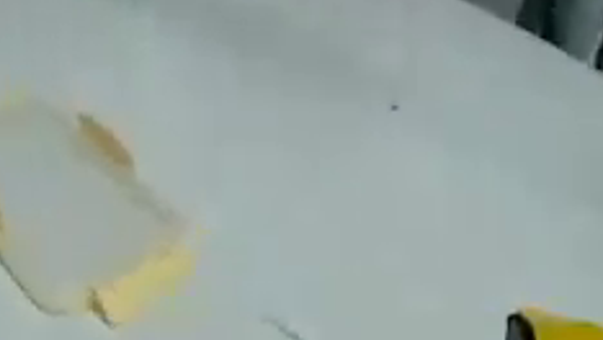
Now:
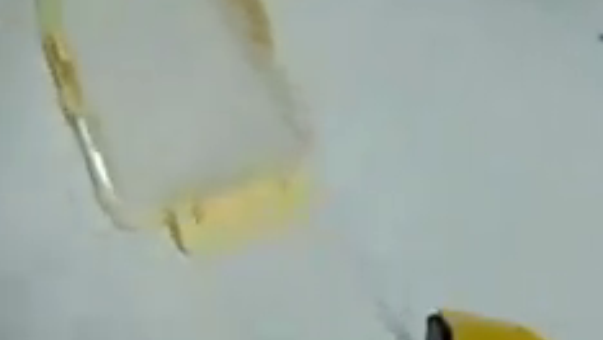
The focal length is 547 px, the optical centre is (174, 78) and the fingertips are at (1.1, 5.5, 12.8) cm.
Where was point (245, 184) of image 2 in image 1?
[140, 265]
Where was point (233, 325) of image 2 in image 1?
out of view
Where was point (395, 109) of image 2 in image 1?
[243, 194]
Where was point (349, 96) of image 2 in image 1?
[203, 192]
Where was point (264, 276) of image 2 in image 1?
[178, 327]
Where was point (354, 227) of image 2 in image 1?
[239, 281]
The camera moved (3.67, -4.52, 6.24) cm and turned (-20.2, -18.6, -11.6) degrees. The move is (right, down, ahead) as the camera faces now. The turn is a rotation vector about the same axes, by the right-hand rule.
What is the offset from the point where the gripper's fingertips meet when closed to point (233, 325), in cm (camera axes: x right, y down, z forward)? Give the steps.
In image 1: out of view, so can't triangulate
Depth ≈ 20.2 cm
Right of the camera ≈ 2.3 cm
Down from the camera ≈ 9.9 cm
From the fingertips = (right, down, depth) - fingertips = (2.3, 9.9, 20.2) - (1.1, 5.5, 12.8) = (1.2, 4.4, 7.4) cm
Would the fingertips close on that exact spot? no
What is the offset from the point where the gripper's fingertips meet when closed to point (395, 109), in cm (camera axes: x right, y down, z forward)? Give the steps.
In image 1: (243, 194)
Lens distortion: significant, but it mostly cancels in the depth
Corrected for the turn = (243, 194) rotated by (20.2, 18.6, 11.6) degrees = (428, 32)
Disparity in y = 32 - 109 = -77 px
Pixels from centre = 32 - 78 = -46 px
Depth = (focal length · move down - pixels from centre · move ahead) / disparity = (547 · (-4.52) - (-46) · 6.24) / (-77) = (-2472.44 - (-287.04)) / (-77) = -2185.4 / (-77) = 28.4 cm
Right of the camera ≈ 12.1 cm
Down from the camera ≈ 1.7 cm
From the fingertips = (right, down, depth) - fingertips = (12.1, 1.7, 28.4) - (1.1, 5.5, 12.8) = (11.0, -3.8, 15.6) cm
Would the fingertips close on that exact spot? no
